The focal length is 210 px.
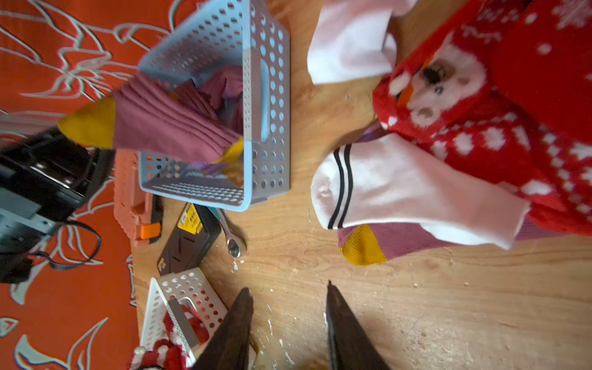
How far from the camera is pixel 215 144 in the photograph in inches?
10.07

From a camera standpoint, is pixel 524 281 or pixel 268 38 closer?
pixel 524 281

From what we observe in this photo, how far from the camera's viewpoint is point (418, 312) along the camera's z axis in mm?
188

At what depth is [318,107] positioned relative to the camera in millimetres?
244

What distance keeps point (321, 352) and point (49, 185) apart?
0.328m

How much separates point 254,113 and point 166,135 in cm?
11.5

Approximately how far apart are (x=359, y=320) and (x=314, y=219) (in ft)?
0.362

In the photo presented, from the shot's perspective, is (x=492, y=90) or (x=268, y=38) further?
(x=268, y=38)

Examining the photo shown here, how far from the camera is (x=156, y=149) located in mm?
240

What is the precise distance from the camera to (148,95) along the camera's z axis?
0.219 metres

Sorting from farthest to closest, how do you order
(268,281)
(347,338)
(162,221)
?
(162,221)
(268,281)
(347,338)

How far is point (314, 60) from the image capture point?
207 mm

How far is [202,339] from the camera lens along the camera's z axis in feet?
0.978

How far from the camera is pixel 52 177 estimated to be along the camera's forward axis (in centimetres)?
19.2

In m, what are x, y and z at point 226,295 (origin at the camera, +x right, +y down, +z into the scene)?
(-0.112, 0.191, 0.368)

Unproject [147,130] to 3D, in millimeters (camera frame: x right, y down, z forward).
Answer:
(-157, -51, 228)

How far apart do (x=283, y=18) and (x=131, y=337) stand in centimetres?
96.9

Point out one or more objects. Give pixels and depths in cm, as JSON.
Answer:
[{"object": "basket", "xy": [266, 179], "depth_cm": 22.5}, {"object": "red snowman sock", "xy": [464, 96], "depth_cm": 13.3}, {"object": "purple sock", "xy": [362, 245], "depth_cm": 20.9}]
